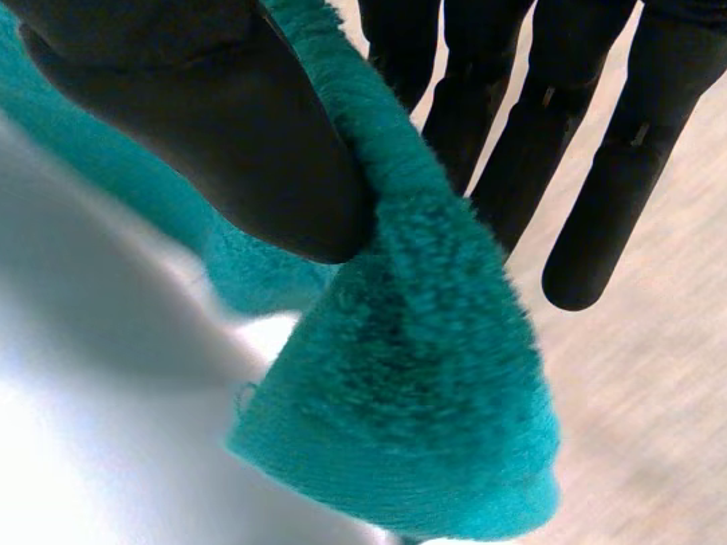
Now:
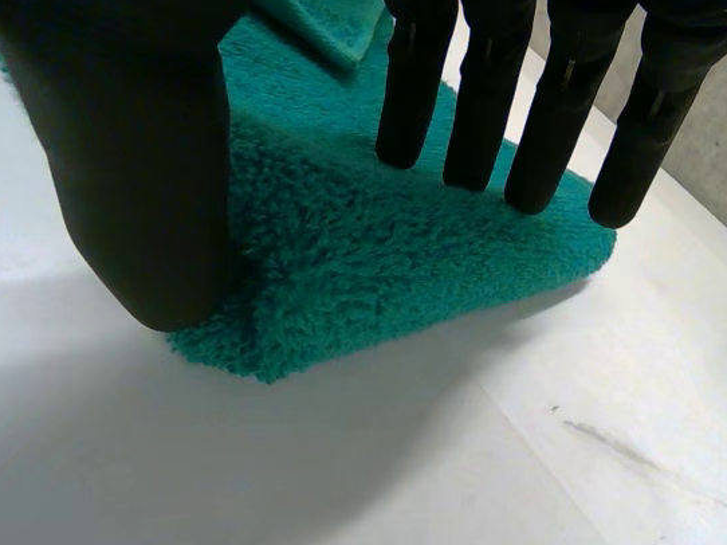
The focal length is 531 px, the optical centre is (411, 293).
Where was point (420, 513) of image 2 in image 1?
out of view
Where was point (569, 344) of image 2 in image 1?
out of view
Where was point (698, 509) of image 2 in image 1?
out of view
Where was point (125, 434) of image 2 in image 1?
out of view
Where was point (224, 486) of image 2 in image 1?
out of view
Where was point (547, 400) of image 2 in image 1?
out of view
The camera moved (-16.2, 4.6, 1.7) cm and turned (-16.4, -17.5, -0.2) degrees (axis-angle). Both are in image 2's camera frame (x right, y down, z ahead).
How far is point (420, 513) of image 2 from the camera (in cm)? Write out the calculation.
In image 1: out of view, so can't triangulate
Depth by eye ≈ 12.8 cm
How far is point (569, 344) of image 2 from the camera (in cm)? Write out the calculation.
In image 1: out of view, so can't triangulate
Depth by eye ≈ 21.0 cm
